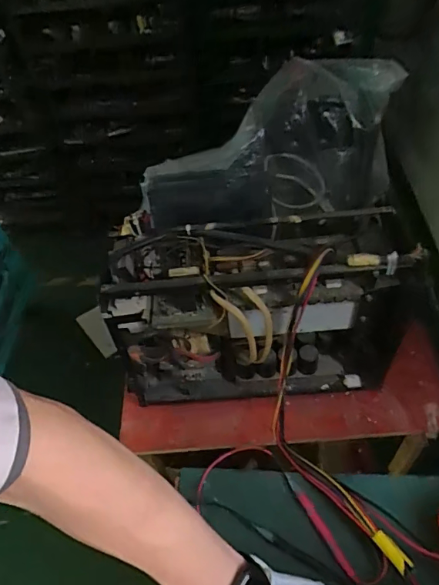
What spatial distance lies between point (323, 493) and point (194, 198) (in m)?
0.491

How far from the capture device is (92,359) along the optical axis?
1.691 metres

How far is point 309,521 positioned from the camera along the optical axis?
0.552 meters

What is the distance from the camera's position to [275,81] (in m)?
0.821

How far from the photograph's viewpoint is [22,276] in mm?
1736

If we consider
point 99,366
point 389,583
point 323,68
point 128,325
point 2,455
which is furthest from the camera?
point 99,366

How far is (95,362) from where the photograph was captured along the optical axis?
1690mm

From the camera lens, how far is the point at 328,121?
2.628ft

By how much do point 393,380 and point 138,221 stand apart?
1.810 feet

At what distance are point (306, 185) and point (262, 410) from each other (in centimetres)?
44.9

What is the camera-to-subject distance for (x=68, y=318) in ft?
5.774

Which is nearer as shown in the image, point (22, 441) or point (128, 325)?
point (22, 441)

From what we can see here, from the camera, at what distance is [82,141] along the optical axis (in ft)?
6.135

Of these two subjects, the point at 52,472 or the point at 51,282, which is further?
the point at 51,282

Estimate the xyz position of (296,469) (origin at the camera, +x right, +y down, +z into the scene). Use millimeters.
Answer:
(99, 228, 577)

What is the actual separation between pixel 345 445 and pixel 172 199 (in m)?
0.783

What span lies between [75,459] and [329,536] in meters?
0.389

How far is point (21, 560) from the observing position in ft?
4.292

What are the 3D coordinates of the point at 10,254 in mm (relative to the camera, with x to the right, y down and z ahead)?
(-775, -141, 1663)

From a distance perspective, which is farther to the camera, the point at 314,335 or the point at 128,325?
the point at 314,335

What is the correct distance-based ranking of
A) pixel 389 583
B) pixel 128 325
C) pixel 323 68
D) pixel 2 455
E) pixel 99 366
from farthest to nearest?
1. pixel 99 366
2. pixel 323 68
3. pixel 128 325
4. pixel 389 583
5. pixel 2 455

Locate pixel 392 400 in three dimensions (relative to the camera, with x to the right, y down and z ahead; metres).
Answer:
(0.318, 0.199, 0.826)

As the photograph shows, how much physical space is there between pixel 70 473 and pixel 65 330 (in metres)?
1.531
